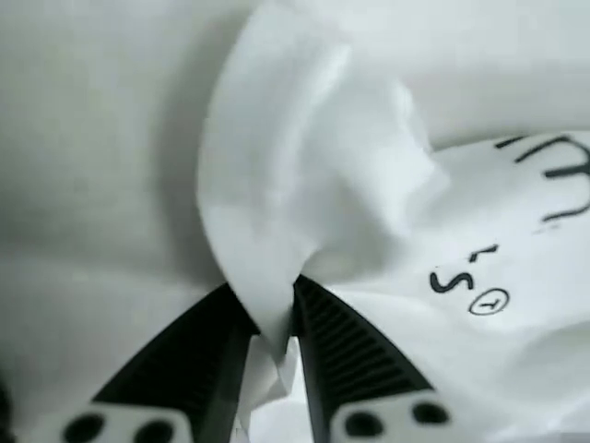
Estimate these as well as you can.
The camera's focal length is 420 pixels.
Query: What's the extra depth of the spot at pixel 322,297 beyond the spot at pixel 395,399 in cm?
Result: 4.6
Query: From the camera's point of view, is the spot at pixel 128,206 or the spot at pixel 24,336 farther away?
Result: spot at pixel 24,336
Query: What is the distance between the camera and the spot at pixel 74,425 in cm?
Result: 8.3
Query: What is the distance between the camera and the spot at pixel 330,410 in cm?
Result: 9.3
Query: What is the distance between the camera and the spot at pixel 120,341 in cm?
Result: 12.6
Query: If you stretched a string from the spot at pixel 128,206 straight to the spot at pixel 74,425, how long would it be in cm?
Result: 4.6
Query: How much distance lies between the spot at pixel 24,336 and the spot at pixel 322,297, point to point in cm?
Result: 8.9
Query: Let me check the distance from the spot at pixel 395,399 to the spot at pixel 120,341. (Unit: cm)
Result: 8.3
